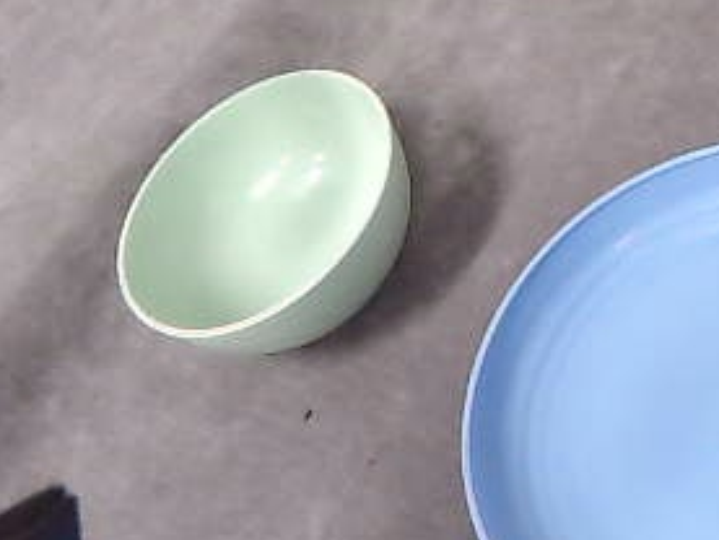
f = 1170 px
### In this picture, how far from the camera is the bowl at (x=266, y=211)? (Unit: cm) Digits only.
57.5

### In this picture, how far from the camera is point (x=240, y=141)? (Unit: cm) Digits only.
57.1

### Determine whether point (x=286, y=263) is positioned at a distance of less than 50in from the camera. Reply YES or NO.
YES.

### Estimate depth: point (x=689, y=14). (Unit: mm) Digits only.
502

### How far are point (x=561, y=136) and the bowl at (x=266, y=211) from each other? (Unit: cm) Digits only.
15.4

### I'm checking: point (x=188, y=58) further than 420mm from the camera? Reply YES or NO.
YES.

